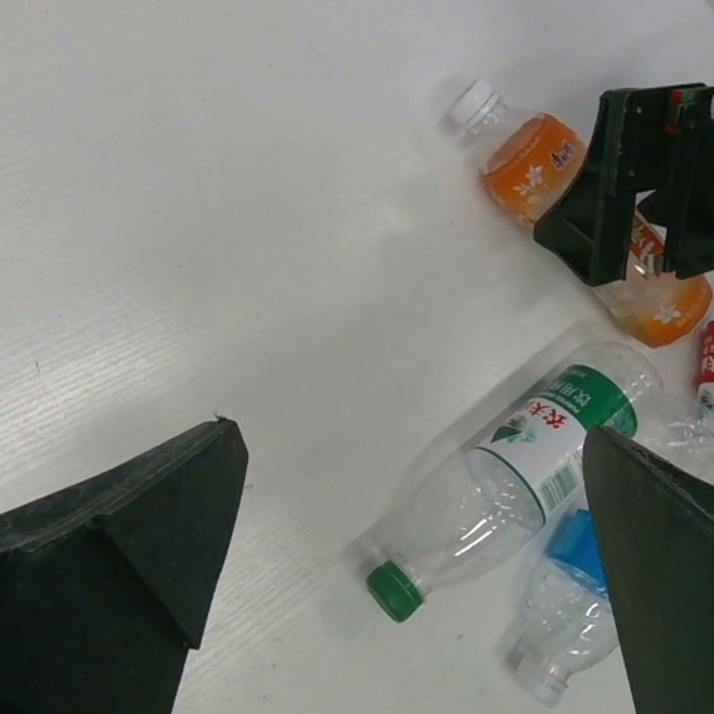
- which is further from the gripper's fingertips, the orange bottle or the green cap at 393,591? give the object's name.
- The orange bottle.
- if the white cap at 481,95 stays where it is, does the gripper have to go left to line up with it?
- No.
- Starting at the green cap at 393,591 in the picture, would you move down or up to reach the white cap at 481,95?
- Up.
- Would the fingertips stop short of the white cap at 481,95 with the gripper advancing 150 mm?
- Yes.
